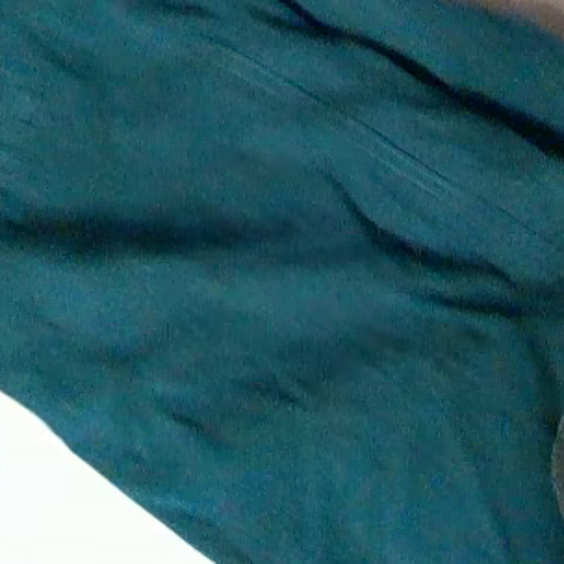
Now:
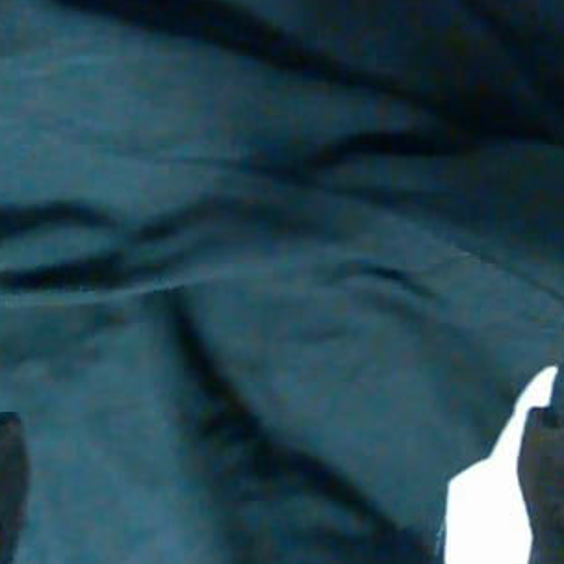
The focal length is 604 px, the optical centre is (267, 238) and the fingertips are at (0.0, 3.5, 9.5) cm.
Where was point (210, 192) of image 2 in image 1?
out of view
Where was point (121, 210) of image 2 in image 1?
[528, 278]
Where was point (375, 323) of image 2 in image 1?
out of view
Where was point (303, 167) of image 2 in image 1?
out of view
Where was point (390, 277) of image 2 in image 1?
out of view
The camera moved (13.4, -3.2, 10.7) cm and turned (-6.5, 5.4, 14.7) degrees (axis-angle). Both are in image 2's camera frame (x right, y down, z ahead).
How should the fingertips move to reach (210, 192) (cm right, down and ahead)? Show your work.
Match in image 1: out of view, so can't triangulate
Depth by eye ≈ 17.4 cm
Right of the camera = (x − centre x) × depth ÷ focal length = (210 − 267) × 17.4 ÷ 604 = -1.6 cm
Down from the camera = (y − centre y) × depth ÷ focal length = (192 − 238) × 17.4 ÷ 604 = -1.3 cm
Offset = (right, down, depth) − fingertips = (-1.6, -1.3, 17.4) − (0.0, 3.5, 9.5) = (-1.6, -4.8, 7.9) cm
Is that point where the fingertips would close? no
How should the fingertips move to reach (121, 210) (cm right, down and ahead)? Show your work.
Match in image 1: (528, 278)
Lens distortion: small
Without the rotation = (528, 278) rotated by (6.5, -5.4, -14.7) degrees = (457, 151)
Parallax in x = 457 − 121 = 336 px
Pixels from centre = 457 − 267 = 190 px
Depth = (focal length × move right − pixels from centre × move ahead) ÷ parallax = (604 × 13.4 − 190 × 10.7) ÷ 336 = (8093.6 − 2033) ÷ 336 = 6060.6 ÷ 336 = 18.0 cm
Right of the camera = (x − centre x) × depth ÷ focal length = (121 − 267) × 18.0 ÷ 604 = -4.4 cm
Down from the camera = (y − centre y) × depth ÷ focal length = (210 − 238) × 18.0 ÷ 604 = -0.8 cm
Offset = (right, down, depth) − fingertips = (-4.4, -0.8, 18.0) − (0.0, 3.5, 9.5) = (-4.4, -4.3, 8.5) cm
Is that point where the fingertips would close? no
